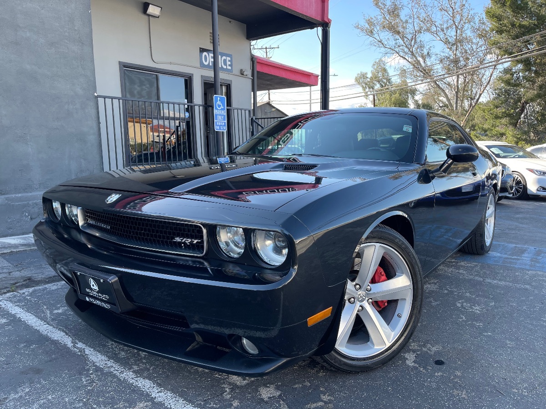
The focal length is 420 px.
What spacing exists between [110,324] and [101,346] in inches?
19.1

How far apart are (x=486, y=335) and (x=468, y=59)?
32304 millimetres

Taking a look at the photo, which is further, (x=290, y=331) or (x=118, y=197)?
(x=118, y=197)

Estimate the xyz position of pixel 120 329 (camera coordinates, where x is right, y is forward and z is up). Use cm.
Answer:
(-73, 200, -60)

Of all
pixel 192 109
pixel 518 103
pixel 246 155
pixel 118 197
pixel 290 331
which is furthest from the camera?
pixel 518 103

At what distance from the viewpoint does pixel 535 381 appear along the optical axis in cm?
210

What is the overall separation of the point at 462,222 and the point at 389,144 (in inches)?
36.6

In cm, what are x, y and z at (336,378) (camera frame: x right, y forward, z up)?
(32, 210, -87)

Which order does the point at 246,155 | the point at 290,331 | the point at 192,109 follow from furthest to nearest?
the point at 192,109 → the point at 246,155 → the point at 290,331

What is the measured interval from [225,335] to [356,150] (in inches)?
70.3

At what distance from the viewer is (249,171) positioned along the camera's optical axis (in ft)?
8.05

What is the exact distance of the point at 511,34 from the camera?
24734 millimetres

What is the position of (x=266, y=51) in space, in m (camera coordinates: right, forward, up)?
(-0.73, 46.72, 17.04)

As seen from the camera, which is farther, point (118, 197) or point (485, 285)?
point (485, 285)

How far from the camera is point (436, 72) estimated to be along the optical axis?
32.5 metres

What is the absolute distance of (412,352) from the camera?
2387 mm

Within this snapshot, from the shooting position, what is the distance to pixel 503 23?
24766 millimetres

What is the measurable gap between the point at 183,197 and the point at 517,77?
2908 cm

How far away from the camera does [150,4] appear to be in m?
7.30

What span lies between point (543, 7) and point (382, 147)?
1095 inches

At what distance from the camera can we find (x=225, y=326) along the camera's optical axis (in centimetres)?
168

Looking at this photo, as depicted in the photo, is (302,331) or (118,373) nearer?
(302,331)

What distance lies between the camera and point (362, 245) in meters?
2.03
